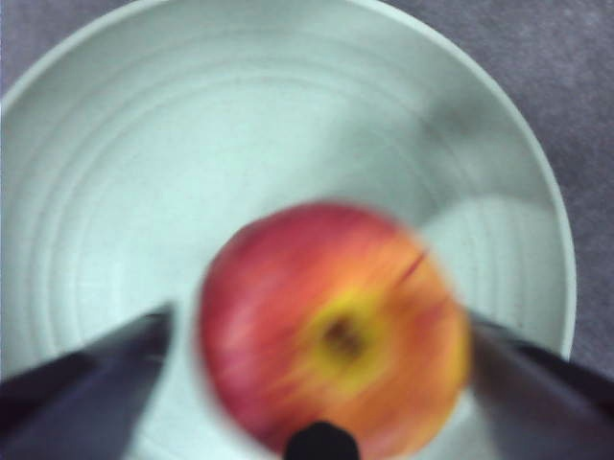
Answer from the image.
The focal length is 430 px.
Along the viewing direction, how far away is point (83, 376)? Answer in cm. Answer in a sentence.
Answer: The camera is separated from point (83, 376) by 8.6 cm.
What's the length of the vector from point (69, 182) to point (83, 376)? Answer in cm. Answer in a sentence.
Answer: Going straight from point (69, 182) to point (83, 376) covers 8.9 cm.
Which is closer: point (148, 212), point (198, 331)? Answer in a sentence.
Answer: Out of point (148, 212) and point (198, 331), closest to the camera is point (198, 331).
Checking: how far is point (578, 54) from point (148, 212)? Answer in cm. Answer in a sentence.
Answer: The distance separating point (578, 54) and point (148, 212) is roughly 17.4 cm.
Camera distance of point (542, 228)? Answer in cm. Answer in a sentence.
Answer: The distance between the lens and point (542, 228) is 14.9 cm.
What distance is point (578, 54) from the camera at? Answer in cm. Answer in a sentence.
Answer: Point (578, 54) is at a depth of 16.9 cm.
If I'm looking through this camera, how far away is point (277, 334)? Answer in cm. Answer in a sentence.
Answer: The camera depth at point (277, 334) is 9.1 cm.
